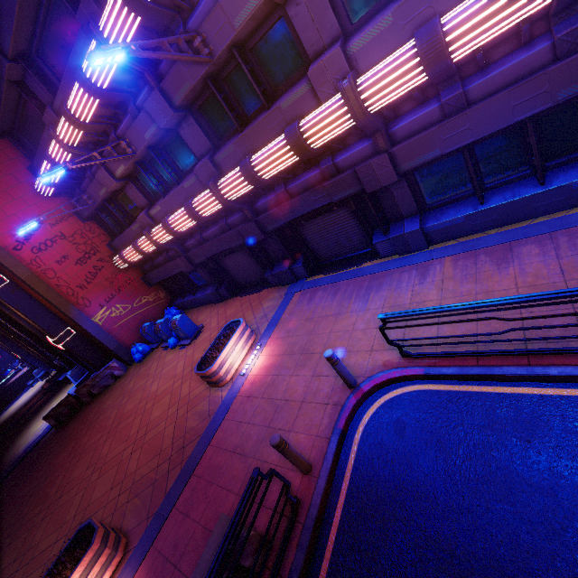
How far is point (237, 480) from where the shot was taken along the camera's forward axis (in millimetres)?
6074

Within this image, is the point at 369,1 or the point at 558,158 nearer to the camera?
the point at 369,1

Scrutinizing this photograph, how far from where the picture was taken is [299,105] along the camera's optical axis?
7.28 meters

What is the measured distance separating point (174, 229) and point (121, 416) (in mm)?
7782

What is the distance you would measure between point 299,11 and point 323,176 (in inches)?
144

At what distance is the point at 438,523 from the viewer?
3926 millimetres

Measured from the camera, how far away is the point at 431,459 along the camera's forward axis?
4.54m

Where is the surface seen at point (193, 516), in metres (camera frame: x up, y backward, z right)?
(-4.73, -6.02, -1.99)

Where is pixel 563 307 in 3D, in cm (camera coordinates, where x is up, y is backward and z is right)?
(-32, -495, 469)

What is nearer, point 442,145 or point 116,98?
point 442,145

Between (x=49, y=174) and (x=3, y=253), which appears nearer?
(x=49, y=174)

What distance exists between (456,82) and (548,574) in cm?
804

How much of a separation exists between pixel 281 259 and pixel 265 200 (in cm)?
268

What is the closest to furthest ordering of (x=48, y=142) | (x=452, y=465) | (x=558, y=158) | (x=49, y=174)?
1. (x=452, y=465)
2. (x=558, y=158)
3. (x=49, y=174)
4. (x=48, y=142)

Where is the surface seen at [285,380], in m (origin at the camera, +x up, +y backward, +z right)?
(-2.40, -7.57, -0.08)

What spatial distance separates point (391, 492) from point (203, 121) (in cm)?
1070

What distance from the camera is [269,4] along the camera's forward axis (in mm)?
6359

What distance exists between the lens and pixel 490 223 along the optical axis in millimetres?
7344

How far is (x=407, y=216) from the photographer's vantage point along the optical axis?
27.9 ft

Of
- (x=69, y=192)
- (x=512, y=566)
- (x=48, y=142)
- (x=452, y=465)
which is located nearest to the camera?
(x=512, y=566)

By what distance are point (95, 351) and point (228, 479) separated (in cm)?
1407

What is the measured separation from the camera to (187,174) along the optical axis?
36.1 ft

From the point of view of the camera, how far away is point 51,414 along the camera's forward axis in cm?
1455
